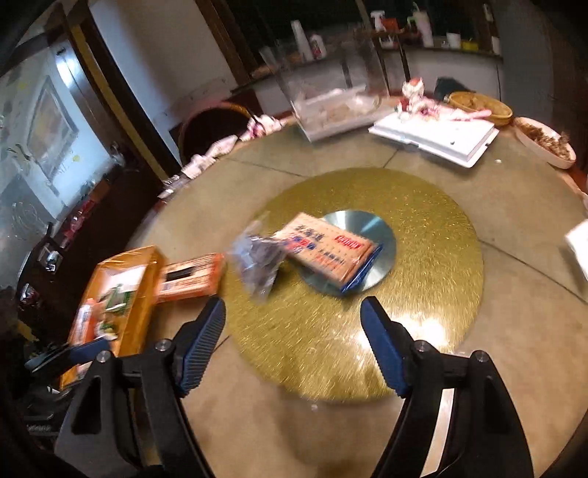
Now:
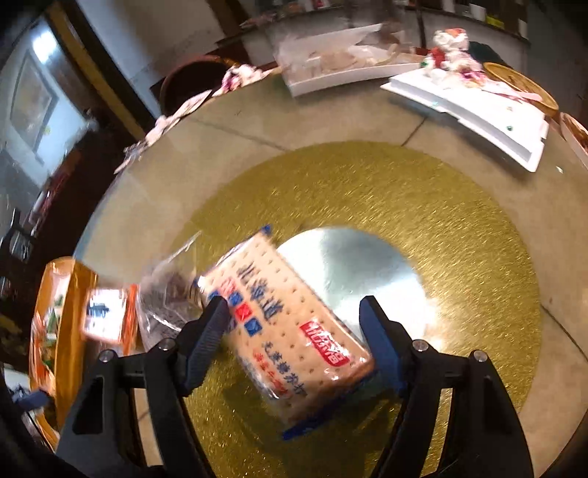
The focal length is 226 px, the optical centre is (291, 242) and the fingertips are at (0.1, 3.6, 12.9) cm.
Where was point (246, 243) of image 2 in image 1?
[295, 219]
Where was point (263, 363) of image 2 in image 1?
[321, 258]
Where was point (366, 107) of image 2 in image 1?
[359, 145]
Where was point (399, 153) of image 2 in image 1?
[381, 172]
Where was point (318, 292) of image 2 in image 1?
[341, 228]
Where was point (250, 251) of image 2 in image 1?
[298, 220]
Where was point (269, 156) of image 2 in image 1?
[296, 181]
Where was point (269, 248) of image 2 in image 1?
[310, 217]
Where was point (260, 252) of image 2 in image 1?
[304, 219]
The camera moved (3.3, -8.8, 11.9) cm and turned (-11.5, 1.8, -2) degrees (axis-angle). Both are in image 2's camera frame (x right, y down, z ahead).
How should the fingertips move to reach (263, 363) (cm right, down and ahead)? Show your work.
In image 1: (321, 258)
Lens distortion: too large to triangulate
Depth ≈ 10.3 cm
Right of the camera ≈ -1.4 cm
Down from the camera ≈ 6.1 cm
From the fingertips = (right, down, depth) - fingertips = (-1.4, 6.1, 10.3) - (0.1, 3.6, 12.9) = (-1.5, 2.5, -2.6) cm
Between the fingers? maybe
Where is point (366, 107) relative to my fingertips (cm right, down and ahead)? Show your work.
In image 1: (359, 145)
Lens distortion: too large to triangulate
Depth ≈ 24.6 cm
Right of the camera ≈ 9.7 cm
Down from the camera ≈ -17.8 cm
From the fingertips = (right, down, depth) - fingertips = (9.7, -17.8, 24.6) - (0.1, 3.6, 12.9) = (9.6, -21.4, 11.7) cm
Between the fingers? no
